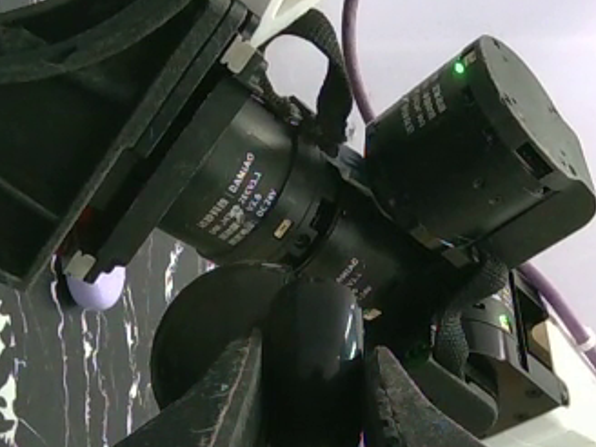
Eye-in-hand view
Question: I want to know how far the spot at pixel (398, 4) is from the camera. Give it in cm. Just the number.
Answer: 81.9

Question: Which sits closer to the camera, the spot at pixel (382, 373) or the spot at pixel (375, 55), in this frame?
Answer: spot at pixel (382, 373)

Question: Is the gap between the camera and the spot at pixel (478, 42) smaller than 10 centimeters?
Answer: no

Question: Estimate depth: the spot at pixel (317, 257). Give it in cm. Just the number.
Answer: 25.1

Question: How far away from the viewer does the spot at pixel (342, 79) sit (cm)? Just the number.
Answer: 23.5

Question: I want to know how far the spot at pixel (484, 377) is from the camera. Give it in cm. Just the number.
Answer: 27.9

